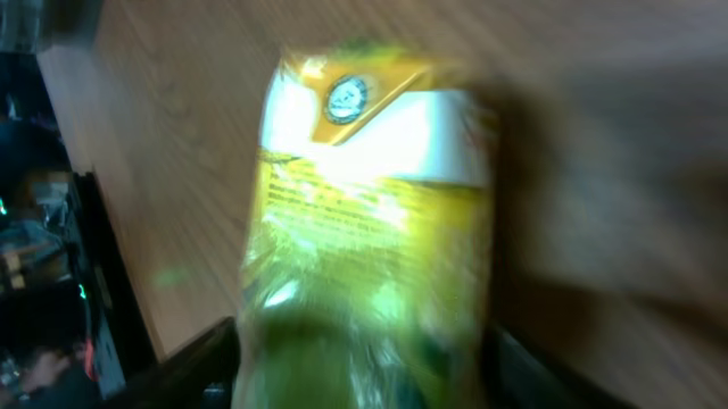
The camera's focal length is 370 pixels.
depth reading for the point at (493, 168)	12.8 cm
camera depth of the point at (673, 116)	9.6 cm
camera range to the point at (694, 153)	9.4 cm
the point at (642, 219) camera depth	10.2 cm
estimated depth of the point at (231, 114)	22.8 cm
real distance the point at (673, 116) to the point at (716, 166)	1.6 cm
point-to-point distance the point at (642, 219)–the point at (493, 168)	4.5 cm
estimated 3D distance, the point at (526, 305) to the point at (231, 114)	19.3 cm
